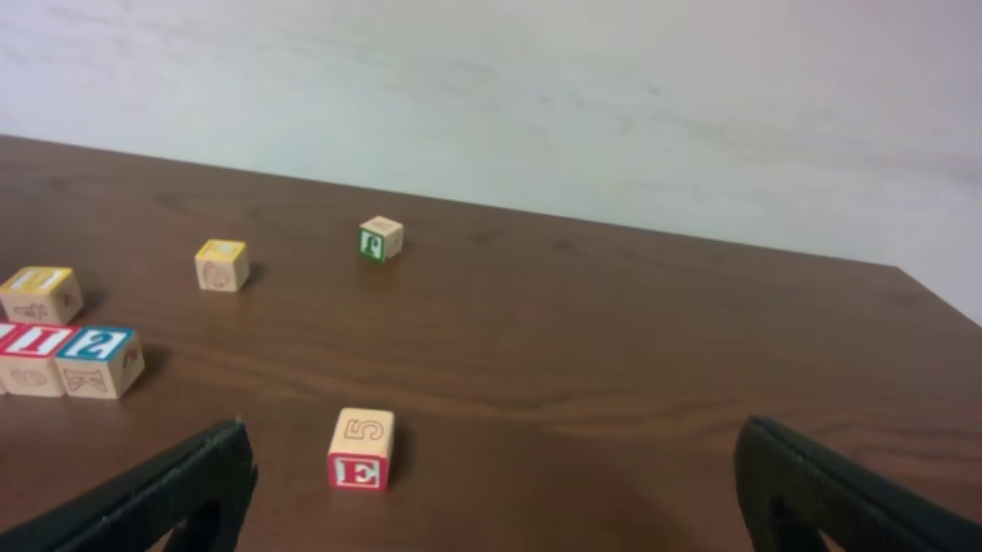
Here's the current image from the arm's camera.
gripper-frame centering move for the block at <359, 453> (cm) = left 6.5, down 11.7
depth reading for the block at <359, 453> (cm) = 25.2
